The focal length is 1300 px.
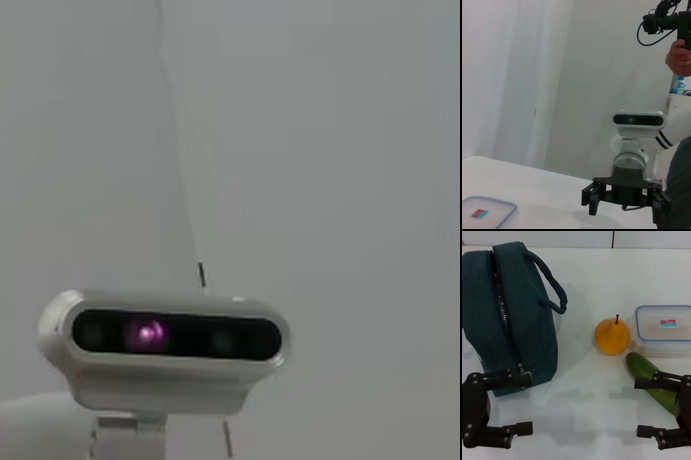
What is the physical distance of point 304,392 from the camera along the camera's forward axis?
150.4cm

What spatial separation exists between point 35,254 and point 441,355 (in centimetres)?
49.6

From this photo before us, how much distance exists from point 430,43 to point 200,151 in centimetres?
28.8

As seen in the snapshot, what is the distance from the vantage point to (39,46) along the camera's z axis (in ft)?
5.203

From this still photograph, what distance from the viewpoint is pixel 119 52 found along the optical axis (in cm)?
157.9

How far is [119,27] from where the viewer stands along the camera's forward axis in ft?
5.188

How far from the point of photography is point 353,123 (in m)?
1.509

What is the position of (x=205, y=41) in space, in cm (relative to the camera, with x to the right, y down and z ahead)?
(-3.0, -22.0, 155.6)

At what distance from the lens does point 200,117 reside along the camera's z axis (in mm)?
1553

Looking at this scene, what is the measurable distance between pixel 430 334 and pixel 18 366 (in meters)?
0.491

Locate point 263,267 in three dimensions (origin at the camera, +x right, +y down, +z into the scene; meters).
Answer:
(0.039, 0.044, 1.524)

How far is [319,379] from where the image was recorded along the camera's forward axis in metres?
1.501

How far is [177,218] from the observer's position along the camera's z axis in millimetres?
1560

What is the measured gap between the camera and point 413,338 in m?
1.483

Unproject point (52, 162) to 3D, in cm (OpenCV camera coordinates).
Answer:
(-21.4, -8.2, 157.4)
